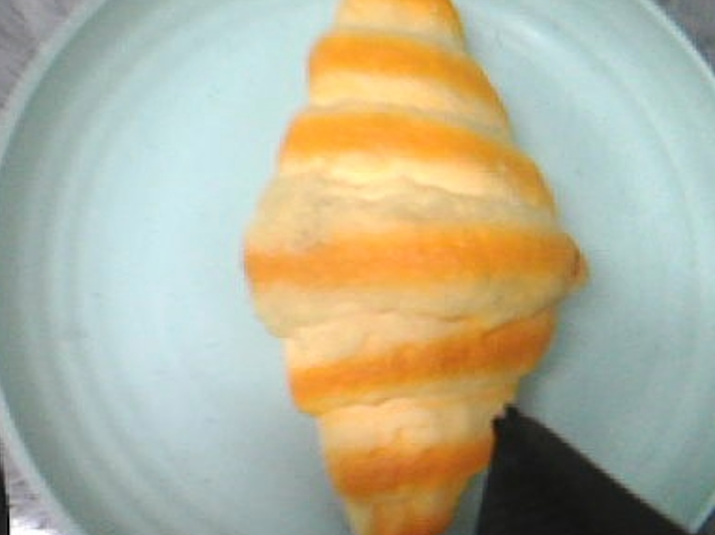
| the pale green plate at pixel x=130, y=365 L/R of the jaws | Left. |
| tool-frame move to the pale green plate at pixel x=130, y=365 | Left by 3 cm / down by 4 cm / forward by 12 cm. |
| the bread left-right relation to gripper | Right. |
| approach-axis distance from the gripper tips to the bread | 10 cm. |
